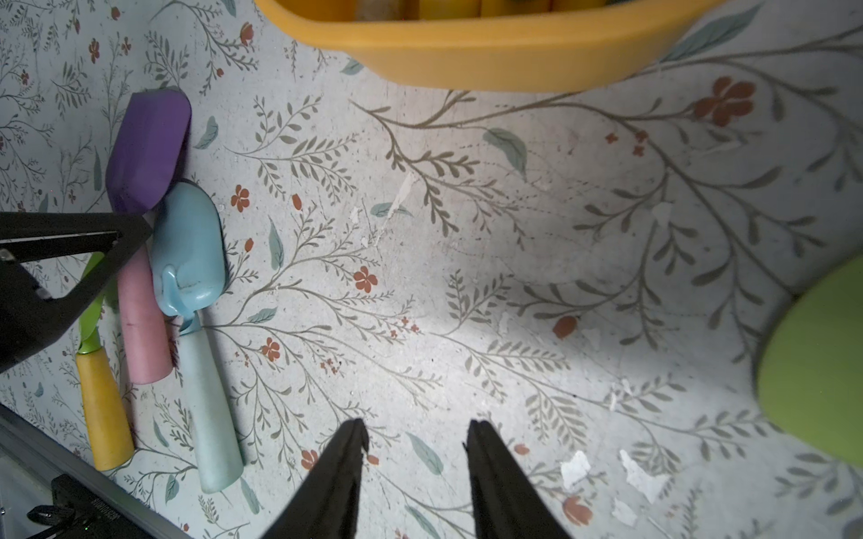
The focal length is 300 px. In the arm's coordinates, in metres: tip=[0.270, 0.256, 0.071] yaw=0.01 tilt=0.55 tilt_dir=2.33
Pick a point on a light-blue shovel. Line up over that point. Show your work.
Light-blue shovel: at (191, 253)
Going straight down, the gripper lands at: (468, 362)
Gap right in the picture ≈ -0.188 m
Gap up in the picture ≈ 0.048 m
Picture right, in the arm's axes = (cos(yaw), sin(yaw)) = (cos(0.01), sin(0.01)) = (1.000, 0.010)
Picture up, in the arm's axes = (-sin(yaw), cos(yaw)) = (-0.010, 1.000)
Move = gap right × picture right + gap up × picture up = -0.188 × (1.000, 0.010) + 0.048 × (-0.010, 1.000) = (-0.188, 0.046) m
Goal = tip + move = (0.270, 0.256) + (-0.188, 0.046) = (0.082, 0.302) m
Length of the move = √((-0.188)² + 0.046²) = 0.194 m
Lined up already (within 0.02 m)? 0.194 ≥ 0.02, so no
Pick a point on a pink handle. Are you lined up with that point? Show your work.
Pink handle: at (140, 325)
Going straight down, the gripper lands at: (468, 362)
Gap right in the picture ≈ -0.236 m
Gap up in the picture ≈ -0.003 m
Picture right, in the arm's axes = (cos(yaw), sin(yaw)) = (cos(0.01), sin(0.01)) = (1.000, 0.010)
Picture up, in the arm's axes = (-sin(yaw), cos(yaw)) = (-0.010, 1.000)
Move = gap right × picture right + gap up × picture up = -0.236 × (1.000, 0.010) + (-0.003) × (-0.010, 1.000) = (-0.236, -0.005) m
Goal = tip + move = (0.270, 0.256) + (-0.236, -0.005) = (0.034, 0.251) m
Length of the move = √((-0.236)² + (-0.005)²) = 0.236 m
Lined up (within 0.02 m)? 0.236 ≥ 0.02, so no
